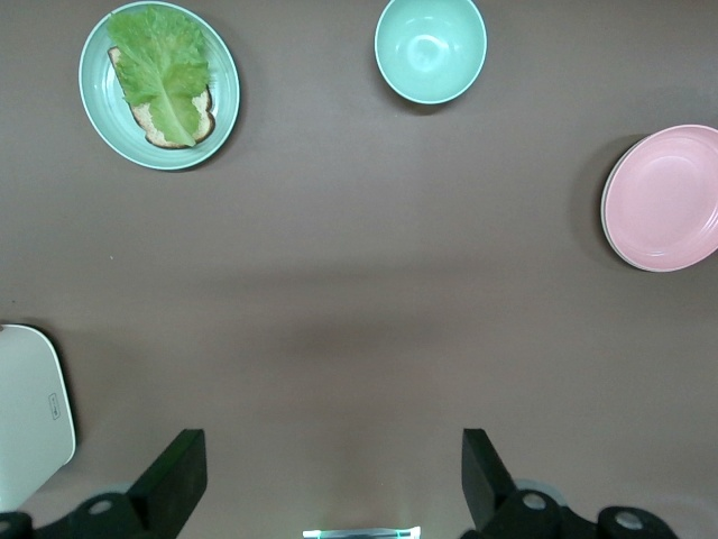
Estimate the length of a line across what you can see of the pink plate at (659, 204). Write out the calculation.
Actual size ~ 19.2 cm
Opposite edges: (659, 131), (659, 271)
Apparent size = 271 - 131 = 140 px
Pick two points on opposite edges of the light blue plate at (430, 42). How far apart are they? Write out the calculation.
Actual size ~ 13.5 cm
Opposite edges: (375, 52), (486, 52)
Apparent size = 486 - 375 = 111 px
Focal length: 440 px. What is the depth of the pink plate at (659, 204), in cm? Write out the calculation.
Distance from the camera = focal length * actual size / apparent size = 440 * 19.2 / 140 = 60.3 cm
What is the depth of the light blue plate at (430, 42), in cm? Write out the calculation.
Distance from the camera = focal length * actual size / apparent size = 440 * 13.5 / 111 = 53.5 cm
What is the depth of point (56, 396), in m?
0.629
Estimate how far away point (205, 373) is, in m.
0.656
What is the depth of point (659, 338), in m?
0.659
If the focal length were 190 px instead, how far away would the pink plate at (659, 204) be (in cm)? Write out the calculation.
Distance from the camera = focal length * actual size / apparent size = 190 * 19.2 / 140 = 26.1 cm
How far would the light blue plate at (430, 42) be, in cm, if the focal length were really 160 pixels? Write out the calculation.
Distance from the camera = focal length * actual size / apparent size = 160 * 13.5 / 111 = 19.5 cm
